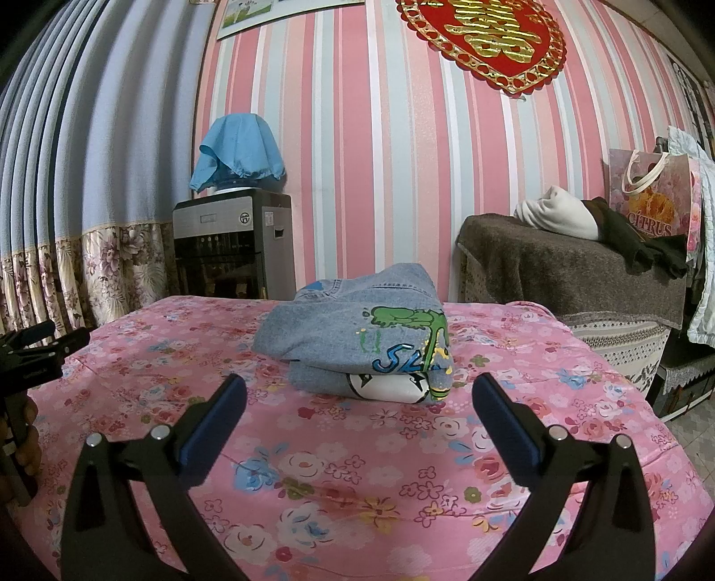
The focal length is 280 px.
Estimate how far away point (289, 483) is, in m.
0.17
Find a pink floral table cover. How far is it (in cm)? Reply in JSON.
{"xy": [358, 482], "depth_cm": 17.2}
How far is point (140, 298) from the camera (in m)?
0.76
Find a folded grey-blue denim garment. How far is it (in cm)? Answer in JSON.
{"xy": [358, 335], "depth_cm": 28.2}
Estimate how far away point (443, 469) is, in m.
0.18
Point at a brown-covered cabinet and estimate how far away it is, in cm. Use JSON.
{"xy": [571, 272], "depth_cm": 48.8}
